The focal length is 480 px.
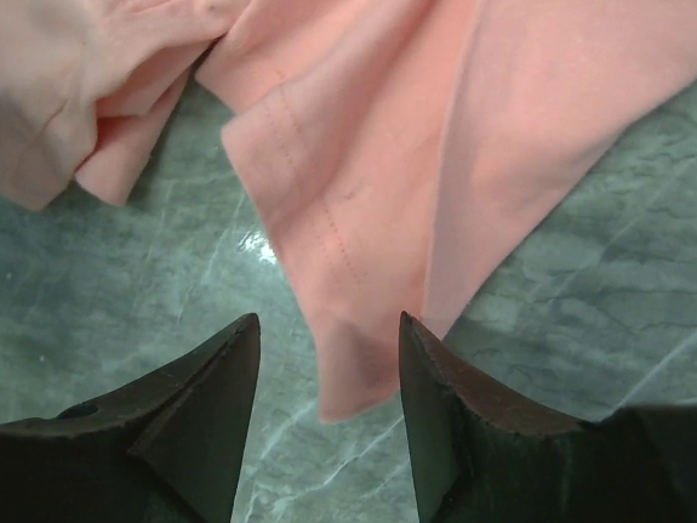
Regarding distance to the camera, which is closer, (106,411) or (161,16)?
(106,411)

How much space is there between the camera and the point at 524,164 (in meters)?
0.144

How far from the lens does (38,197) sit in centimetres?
20.9

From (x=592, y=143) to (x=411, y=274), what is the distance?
2.77 inches

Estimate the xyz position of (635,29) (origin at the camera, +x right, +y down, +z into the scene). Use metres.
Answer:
(0.078, -0.063, 0.129)

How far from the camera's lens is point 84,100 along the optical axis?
16.5cm

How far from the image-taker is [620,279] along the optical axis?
0.157m

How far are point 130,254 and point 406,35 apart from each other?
14.6cm

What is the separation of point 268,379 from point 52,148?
0.129 meters

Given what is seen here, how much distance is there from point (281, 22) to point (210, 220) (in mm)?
80

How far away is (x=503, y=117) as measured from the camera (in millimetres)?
141

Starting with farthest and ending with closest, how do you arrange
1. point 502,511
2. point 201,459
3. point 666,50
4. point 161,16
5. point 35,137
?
point 35,137, point 161,16, point 666,50, point 201,459, point 502,511

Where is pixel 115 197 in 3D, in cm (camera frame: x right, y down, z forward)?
(-9.5, -2.6, 19.3)

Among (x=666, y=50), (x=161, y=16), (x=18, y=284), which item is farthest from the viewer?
(x=18, y=284)

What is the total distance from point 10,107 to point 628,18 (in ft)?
0.721

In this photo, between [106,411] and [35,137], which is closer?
[106,411]

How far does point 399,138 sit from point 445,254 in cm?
4.4

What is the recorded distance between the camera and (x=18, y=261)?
0.230 metres

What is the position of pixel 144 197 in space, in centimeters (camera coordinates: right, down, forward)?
(-8.7, -2.7, 20.3)

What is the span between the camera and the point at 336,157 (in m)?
0.167

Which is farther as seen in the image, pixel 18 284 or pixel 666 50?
pixel 18 284

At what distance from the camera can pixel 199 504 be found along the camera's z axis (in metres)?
0.089

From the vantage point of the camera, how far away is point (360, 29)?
0.153 meters
